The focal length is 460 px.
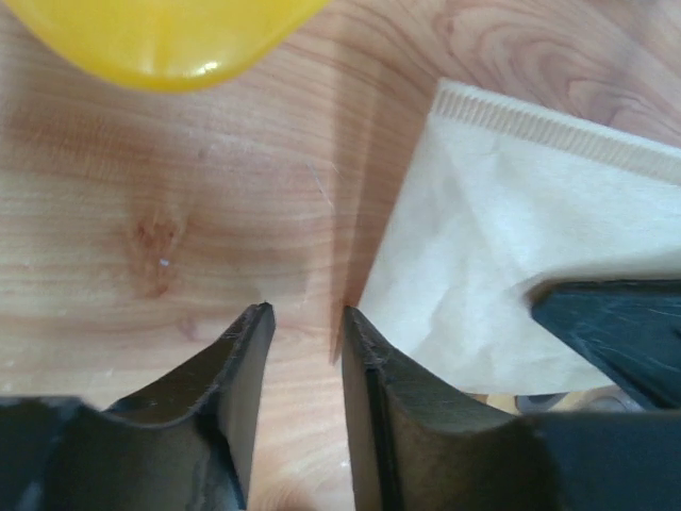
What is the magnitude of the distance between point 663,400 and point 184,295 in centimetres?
14.8

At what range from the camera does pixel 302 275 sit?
0.522ft

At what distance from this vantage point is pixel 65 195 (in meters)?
0.11

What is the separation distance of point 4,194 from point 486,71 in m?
0.15

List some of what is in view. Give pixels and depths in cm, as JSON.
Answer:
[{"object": "filter", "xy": [529, 245], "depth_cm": 14.2}]

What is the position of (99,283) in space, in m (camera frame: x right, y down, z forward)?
(-0.067, 0.008, 0.122)

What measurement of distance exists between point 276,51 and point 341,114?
28 millimetres

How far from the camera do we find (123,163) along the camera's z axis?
0.11m

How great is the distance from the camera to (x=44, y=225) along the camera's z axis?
10.9 centimetres

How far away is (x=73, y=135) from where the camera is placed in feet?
0.34

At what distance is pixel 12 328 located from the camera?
115mm

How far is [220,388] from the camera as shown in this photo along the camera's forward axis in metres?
0.08

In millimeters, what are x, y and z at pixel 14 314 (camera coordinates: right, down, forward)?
(-86, 16, 114)

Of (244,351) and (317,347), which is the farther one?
(317,347)

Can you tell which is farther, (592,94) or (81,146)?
(592,94)

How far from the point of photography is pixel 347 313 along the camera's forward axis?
0.14 meters

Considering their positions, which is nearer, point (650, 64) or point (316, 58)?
point (316, 58)

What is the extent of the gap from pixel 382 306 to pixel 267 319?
2.04 inches
